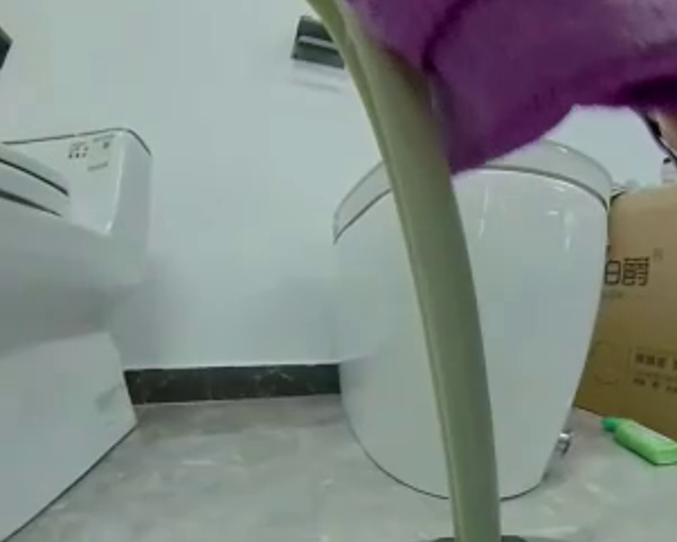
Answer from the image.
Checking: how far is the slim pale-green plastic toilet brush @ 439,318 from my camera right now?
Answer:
8.2 cm
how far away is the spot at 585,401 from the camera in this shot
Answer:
73.1 cm
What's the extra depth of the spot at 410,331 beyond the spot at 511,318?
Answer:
8.7 cm
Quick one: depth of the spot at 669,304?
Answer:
53.7 cm
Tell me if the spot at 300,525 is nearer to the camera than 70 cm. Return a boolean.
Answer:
True
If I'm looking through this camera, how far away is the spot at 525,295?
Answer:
33.3 cm
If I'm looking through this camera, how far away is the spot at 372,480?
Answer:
46.4 cm
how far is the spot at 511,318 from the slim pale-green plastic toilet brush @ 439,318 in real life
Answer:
30.4 cm
